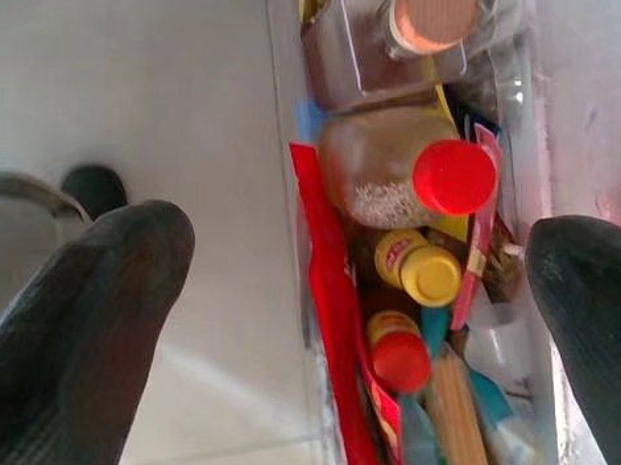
distance camera the spot at pixel [555, 316]
Answer in cm. 9.1
How far away does the spot at pixel [110, 315] sit from the point where this was shot (cm)? 6.9
Determine the distance from the spot at pixel [555, 316] to the spot at pixel [189, 364]. Answer in cm. 62.2
